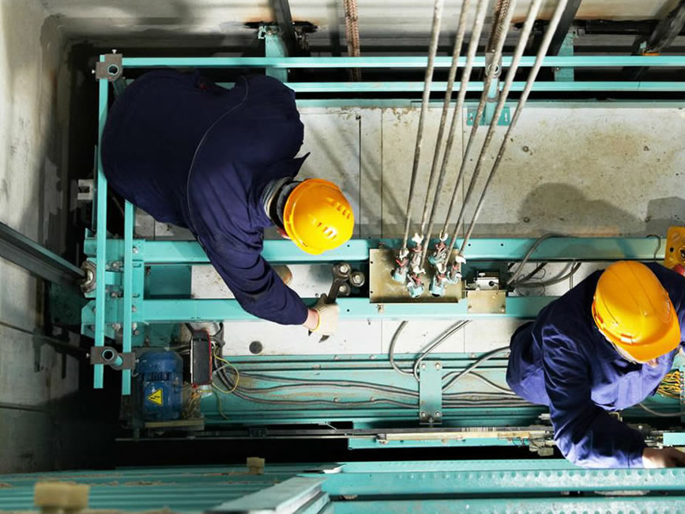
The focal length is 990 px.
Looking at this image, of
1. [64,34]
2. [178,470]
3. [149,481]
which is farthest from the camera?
[64,34]

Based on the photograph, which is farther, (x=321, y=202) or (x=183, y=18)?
(x=183, y=18)

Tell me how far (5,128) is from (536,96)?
2189 mm

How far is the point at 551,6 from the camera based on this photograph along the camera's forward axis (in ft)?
13.2

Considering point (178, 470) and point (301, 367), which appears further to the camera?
point (301, 367)

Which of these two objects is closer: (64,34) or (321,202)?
(321,202)

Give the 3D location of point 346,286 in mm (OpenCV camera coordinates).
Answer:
(20, 118, 3978)

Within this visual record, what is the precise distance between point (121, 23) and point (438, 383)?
2.04 meters

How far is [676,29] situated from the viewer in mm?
4013

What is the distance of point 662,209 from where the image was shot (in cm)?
391

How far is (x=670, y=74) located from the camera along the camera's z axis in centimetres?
469

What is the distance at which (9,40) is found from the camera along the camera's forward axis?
151 inches

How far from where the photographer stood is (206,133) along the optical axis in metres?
3.28

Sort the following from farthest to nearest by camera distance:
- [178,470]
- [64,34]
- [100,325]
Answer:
[64,34] > [100,325] > [178,470]

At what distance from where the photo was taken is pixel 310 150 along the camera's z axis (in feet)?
13.2

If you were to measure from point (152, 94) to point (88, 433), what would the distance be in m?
1.84

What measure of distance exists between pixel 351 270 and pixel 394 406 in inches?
27.3

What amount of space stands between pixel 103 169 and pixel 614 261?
198cm

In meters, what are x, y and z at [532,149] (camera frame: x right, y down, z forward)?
(0.78, -0.44, 3.99)

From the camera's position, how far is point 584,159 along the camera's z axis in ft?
13.0

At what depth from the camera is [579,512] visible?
2.39 metres

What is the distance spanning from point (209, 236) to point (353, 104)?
987mm

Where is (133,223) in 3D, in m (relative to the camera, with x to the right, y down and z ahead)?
(-0.80, -0.13, 4.01)
